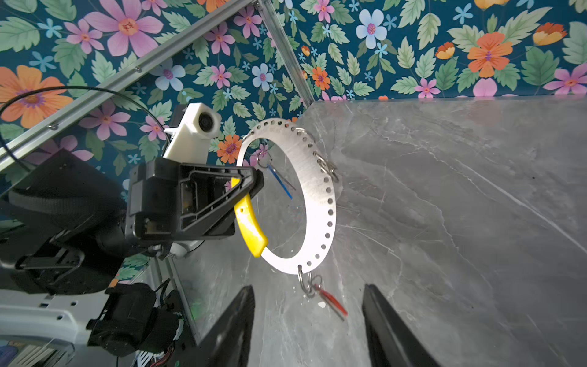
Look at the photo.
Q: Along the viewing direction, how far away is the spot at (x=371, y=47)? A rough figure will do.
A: 58 centimetres
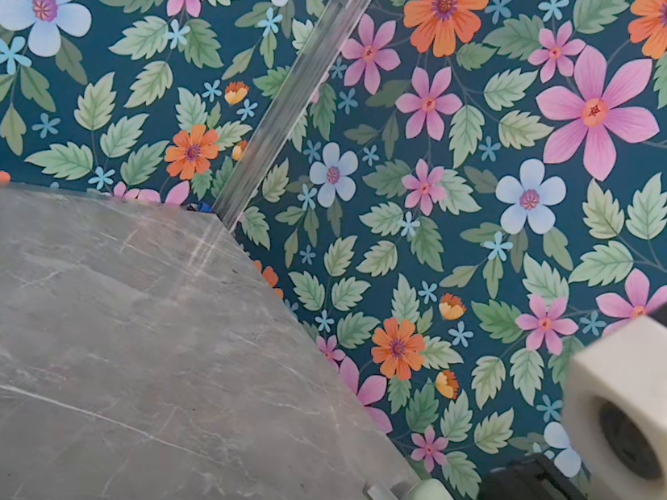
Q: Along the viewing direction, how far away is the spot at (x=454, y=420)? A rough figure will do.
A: 73 centimetres
